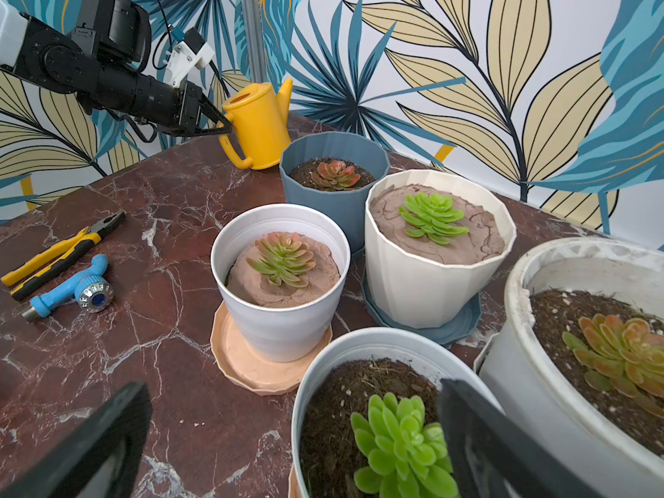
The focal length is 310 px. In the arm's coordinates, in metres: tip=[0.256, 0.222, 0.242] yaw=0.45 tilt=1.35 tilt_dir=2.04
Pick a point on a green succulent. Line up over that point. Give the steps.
Green succulent: at (401, 449)
Going straight down, the gripper lands at: (302, 490)
Gap right in the image ≈ 0.056 m
Gap up in the image ≈ 0.017 m
Image right, in the arm's axes = (cos(yaw), sin(yaw)) = (cos(0.45), sin(0.45)) = (0.900, 0.435)
Image up, in the arm's axes = (-sin(yaw), cos(yaw)) = (-0.435, 0.900)
Move = gap right × image right + gap up × image up = 0.056 × (0.900, 0.435) + 0.017 × (-0.435, 0.900) = (0.043, 0.040) m
Goal = tip + move = (0.256, 0.222) + (0.043, 0.040) = (0.299, 0.262) m
Distance to move = √(0.043² + 0.040²) = 0.059 m
Lined up to begin with (within 0.02 m)? 0.059 ≥ 0.02, so no
